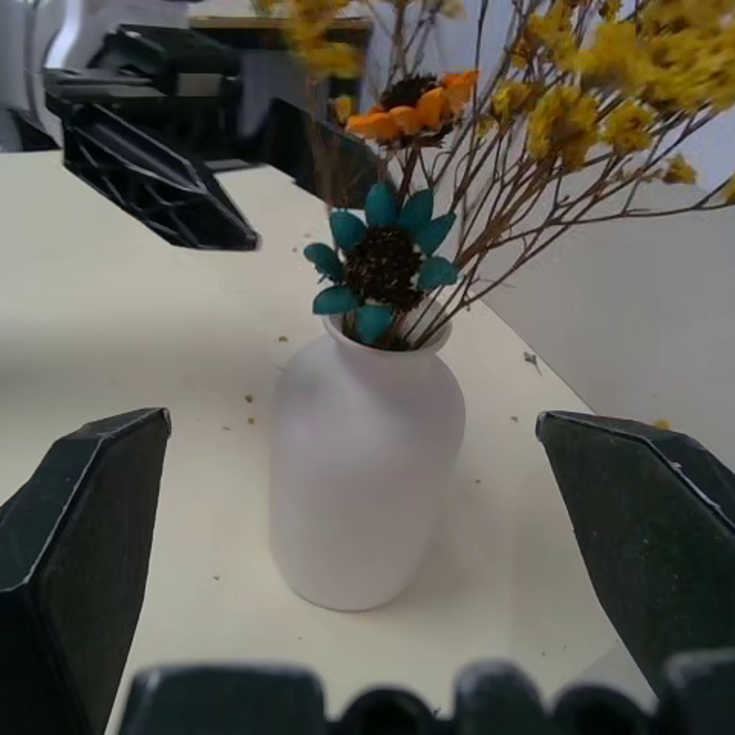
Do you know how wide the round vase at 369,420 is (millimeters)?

73mm

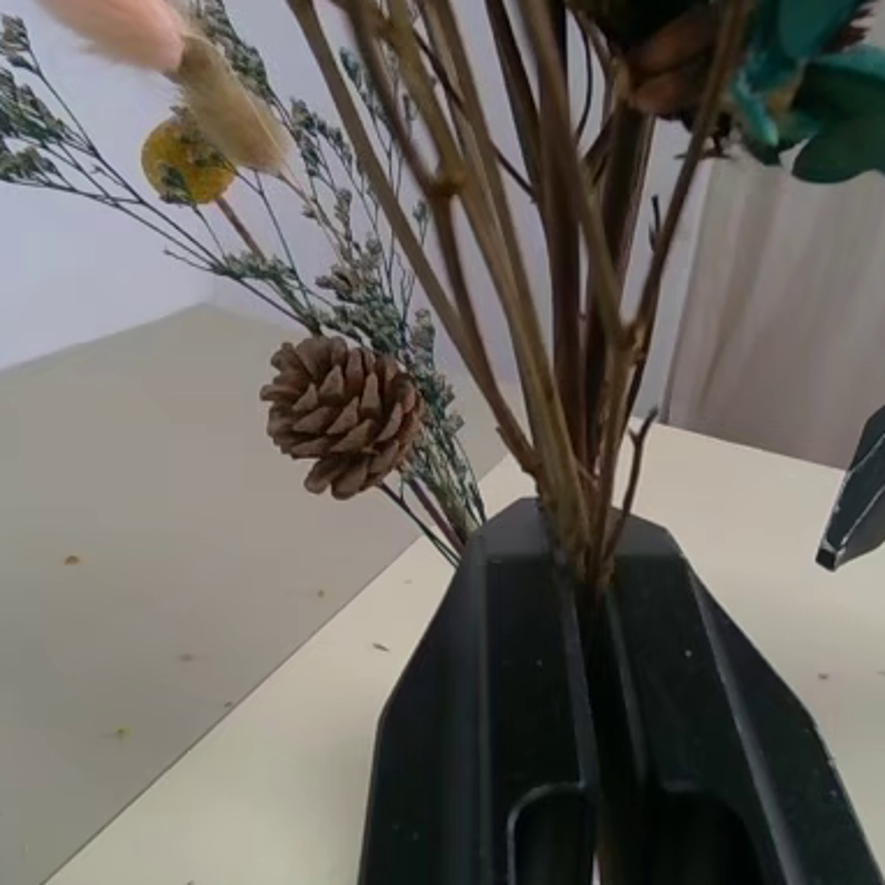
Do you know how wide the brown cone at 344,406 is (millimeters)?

33mm

